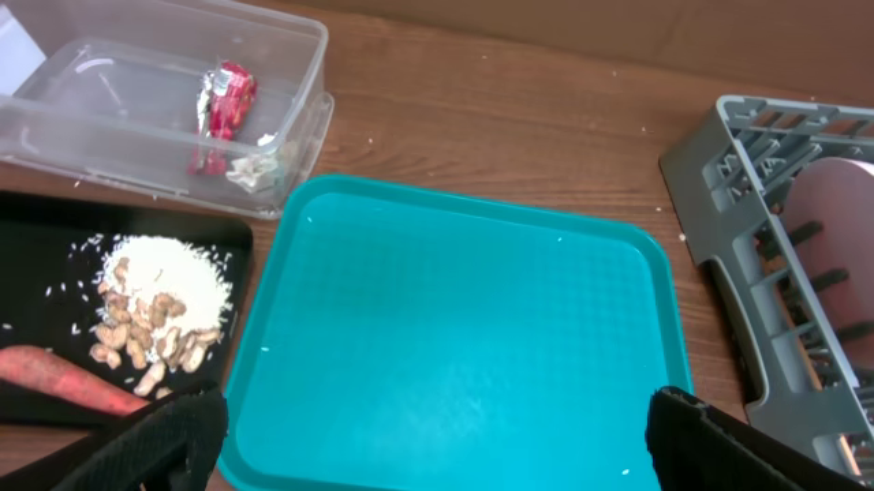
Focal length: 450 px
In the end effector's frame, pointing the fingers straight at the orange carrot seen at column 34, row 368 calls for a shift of 29.4 cm to the left and 14.9 cm down.
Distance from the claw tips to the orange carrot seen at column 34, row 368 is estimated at 37.4 cm.
